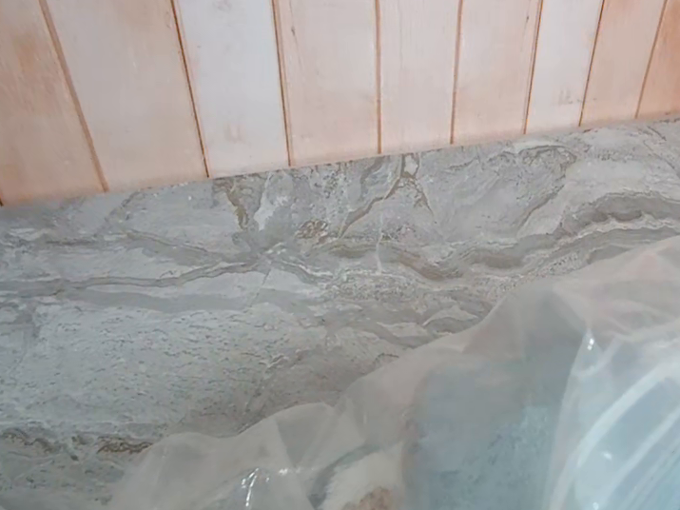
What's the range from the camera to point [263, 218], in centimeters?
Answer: 49.7 centimeters.
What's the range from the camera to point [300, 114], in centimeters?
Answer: 54.2 centimeters.
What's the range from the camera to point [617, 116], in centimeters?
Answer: 60.8 centimeters.
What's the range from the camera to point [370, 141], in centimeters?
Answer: 56.7 centimeters.
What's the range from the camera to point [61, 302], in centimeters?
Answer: 45.5 centimeters.
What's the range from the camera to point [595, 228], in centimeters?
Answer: 47.6 centimeters.
